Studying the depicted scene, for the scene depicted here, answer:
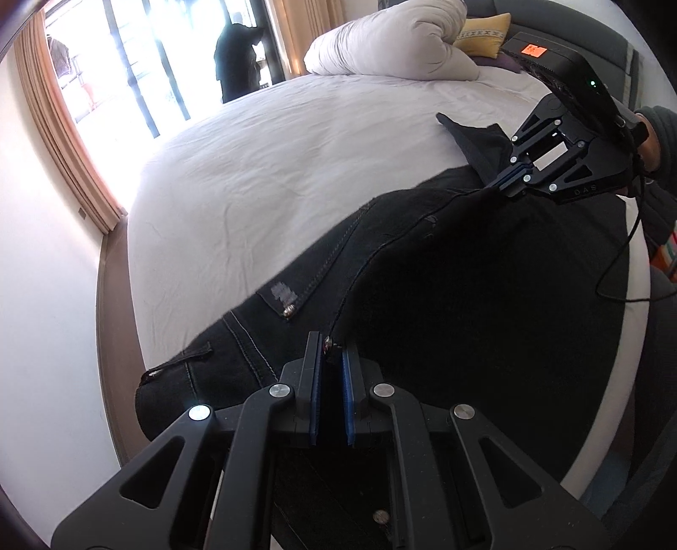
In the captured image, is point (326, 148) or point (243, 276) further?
point (326, 148)

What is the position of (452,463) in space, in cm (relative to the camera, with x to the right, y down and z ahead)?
(3.4, 5.4, 5.5)

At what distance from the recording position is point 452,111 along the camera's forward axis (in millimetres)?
568

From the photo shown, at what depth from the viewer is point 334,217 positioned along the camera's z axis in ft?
0.990

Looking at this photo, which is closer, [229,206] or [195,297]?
[195,297]

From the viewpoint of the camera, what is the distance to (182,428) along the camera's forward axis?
0.182 ft

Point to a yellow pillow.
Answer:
(486, 36)

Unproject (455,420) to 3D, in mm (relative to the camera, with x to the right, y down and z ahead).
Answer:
(36, 42, 62)

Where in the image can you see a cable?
(615, 260)

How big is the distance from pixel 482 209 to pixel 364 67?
1229 mm

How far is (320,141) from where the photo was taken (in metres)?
0.484

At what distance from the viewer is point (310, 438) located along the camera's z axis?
6.4 centimetres

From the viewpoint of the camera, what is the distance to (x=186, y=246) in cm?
31.8

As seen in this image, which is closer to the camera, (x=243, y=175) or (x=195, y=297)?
(x=195, y=297)

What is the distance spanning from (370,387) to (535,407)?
0.152 metres

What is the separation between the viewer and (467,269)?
0.204 meters

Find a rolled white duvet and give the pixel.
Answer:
[393,46]

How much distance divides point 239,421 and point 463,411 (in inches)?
2.60

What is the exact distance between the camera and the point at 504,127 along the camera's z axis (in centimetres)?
50.2

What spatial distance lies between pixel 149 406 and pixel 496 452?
18.5 centimetres

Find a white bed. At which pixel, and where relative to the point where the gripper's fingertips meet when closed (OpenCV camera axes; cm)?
(275, 178), offset (-9.3, -19.0, 26.2)
